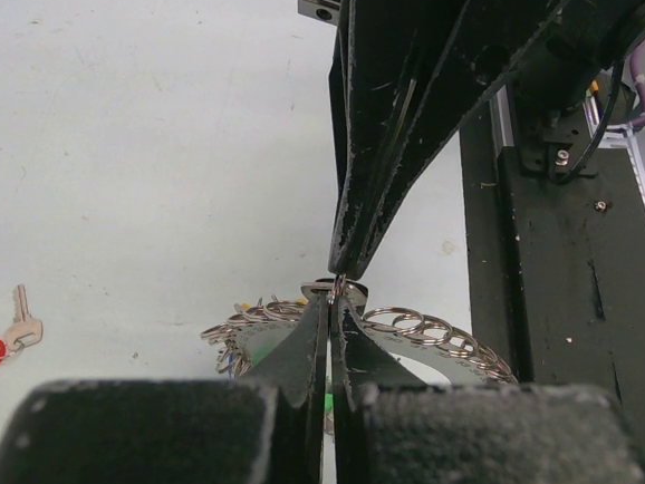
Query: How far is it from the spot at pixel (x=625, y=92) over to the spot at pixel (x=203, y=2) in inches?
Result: approximately 18.6 inches
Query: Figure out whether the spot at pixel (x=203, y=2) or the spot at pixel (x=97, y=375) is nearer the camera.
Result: the spot at pixel (x=97, y=375)
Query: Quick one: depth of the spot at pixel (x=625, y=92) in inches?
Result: approximately 17.5 inches
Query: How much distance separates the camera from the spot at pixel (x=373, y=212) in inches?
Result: approximately 5.3 inches
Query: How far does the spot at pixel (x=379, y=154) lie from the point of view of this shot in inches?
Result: approximately 4.9 inches
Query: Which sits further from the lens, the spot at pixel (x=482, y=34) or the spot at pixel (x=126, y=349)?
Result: the spot at pixel (x=126, y=349)
